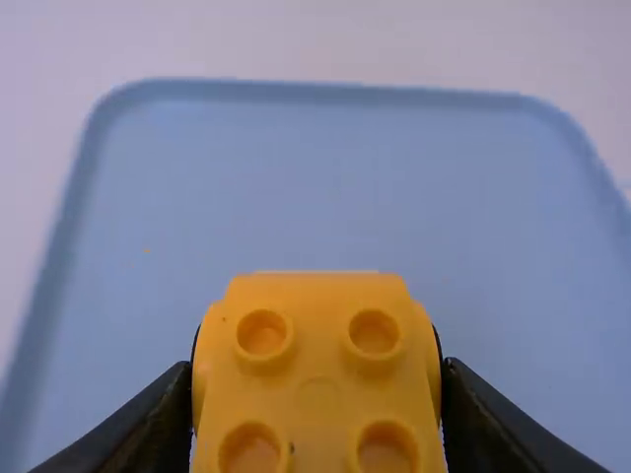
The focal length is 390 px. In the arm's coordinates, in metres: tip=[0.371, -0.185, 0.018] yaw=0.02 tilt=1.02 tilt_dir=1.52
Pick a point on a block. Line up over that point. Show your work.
Block: at (317, 395)
Going straight down, the gripper lands at: (319, 382)
Gap right in the image ≈ -0.002 m
Gap up in the image ≈ -0.006 m
Image right, in the arm's axes = (cos(yaw), sin(yaw)) = (cos(0.02), sin(0.02)) = (1.000, 0.020)
Image up, in the arm's axes = (-sin(yaw), cos(yaw)) = (-0.020, 1.000)
Move = gap right × image right + gap up × image up = -0.002 × (1.000, 0.020) + (-0.006) × (-0.020, 1.000) = (-0.002, -0.006) m
Target = tip + move = (0.371, -0.185) + (-0.002, -0.006) = (0.369, -0.191) m
Length of the move = √((-0.002)² + (-0.006)²) = 0.006 m
Already lined up (within 0.02 m)? 0.006 < 0.02, so yes
